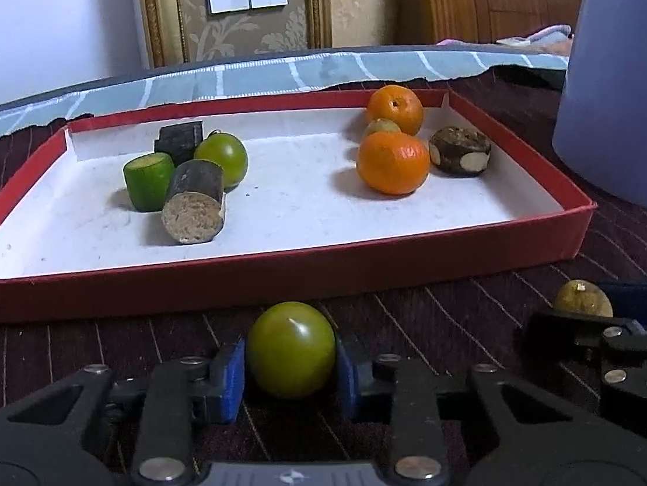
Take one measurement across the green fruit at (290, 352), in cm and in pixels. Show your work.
Real span ~ 3.2 cm
Opposite edges: (290, 301), (290, 398)
Span in the image = 398 - 301 = 97 px
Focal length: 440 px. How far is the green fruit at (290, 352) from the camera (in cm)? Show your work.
Depth = focal length * real span / span in the image = 440 * 3.2 / 97 = 14.5 cm
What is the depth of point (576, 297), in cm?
15.5
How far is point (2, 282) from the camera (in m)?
0.157
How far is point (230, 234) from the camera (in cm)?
23.3
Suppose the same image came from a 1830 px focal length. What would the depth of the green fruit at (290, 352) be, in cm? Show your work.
Depth = focal length * real span / span in the image = 1830 * 3.2 / 97 = 60.4 cm
